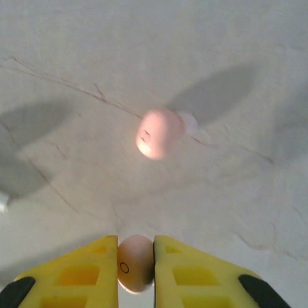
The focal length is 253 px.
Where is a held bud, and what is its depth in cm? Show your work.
Position in the image: (136, 268)
Edges: (135, 235), (135, 293)
Size in the image = 293 - 235 = 58 px
Physical size ~ 2.0 cm
Distance from the camera = focal length * physical size / size in the image = 253 * 2.0 / 58 = 8.7 cm
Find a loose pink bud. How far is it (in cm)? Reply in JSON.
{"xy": [160, 133], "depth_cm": 10.1}
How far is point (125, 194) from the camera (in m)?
0.119
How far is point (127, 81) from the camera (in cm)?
10.7
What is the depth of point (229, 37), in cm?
11.4
